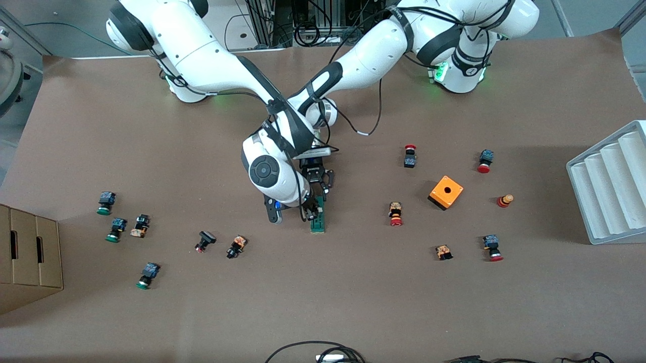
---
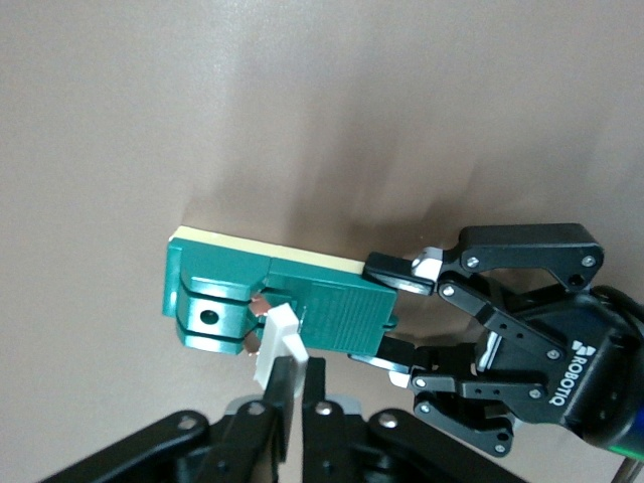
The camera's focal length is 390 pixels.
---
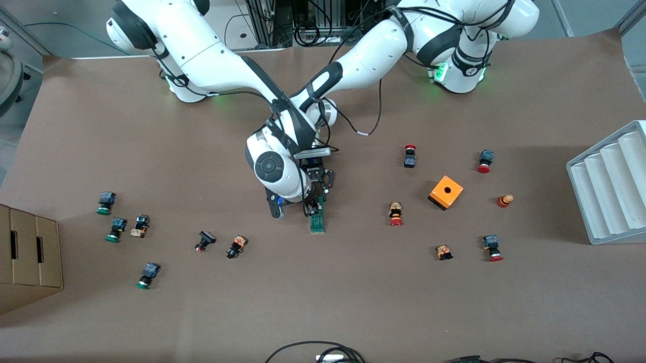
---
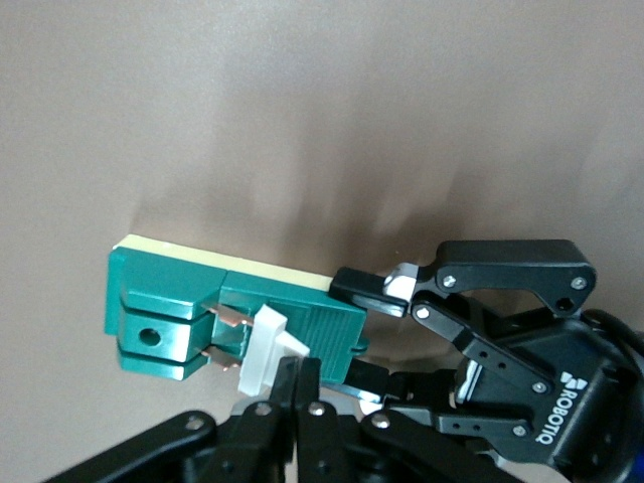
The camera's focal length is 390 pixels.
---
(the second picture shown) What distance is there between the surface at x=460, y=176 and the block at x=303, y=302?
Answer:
10.5 centimeters
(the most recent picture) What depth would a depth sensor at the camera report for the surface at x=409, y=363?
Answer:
22.3 centimeters
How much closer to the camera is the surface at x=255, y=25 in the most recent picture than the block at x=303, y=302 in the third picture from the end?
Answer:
3.7 centimeters
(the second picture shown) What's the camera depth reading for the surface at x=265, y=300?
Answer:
19.1 centimeters
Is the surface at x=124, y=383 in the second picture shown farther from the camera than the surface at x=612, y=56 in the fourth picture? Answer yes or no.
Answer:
Yes
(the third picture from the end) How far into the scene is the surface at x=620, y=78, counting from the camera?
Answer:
18.9 centimeters
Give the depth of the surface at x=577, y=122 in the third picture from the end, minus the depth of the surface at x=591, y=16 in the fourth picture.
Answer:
3.4 centimeters
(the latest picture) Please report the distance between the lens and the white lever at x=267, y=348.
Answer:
16.2 centimeters
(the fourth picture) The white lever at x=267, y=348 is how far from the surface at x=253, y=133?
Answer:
9.4 centimeters
